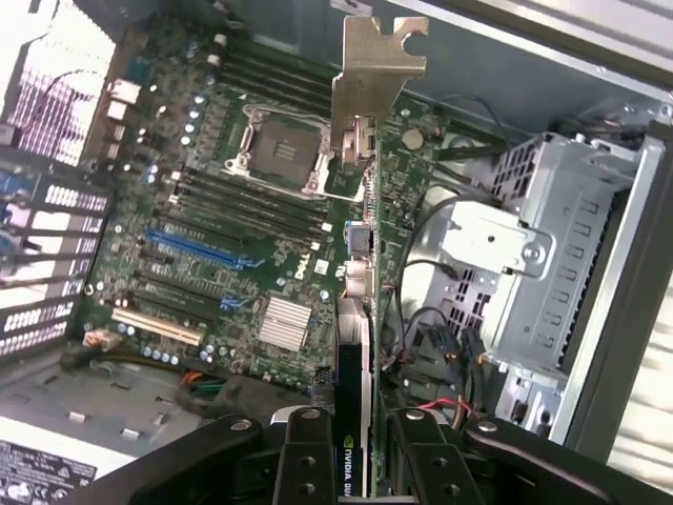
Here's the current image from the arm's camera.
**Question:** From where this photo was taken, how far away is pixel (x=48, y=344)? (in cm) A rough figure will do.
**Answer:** 37

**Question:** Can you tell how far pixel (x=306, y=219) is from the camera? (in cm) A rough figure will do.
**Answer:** 40

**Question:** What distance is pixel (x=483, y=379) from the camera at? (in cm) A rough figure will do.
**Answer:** 32

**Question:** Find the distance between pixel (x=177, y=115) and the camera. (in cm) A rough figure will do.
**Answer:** 40

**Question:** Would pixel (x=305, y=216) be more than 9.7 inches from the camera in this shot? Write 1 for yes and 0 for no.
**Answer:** 1

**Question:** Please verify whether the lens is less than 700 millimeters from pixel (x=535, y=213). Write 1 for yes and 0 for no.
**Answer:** 1

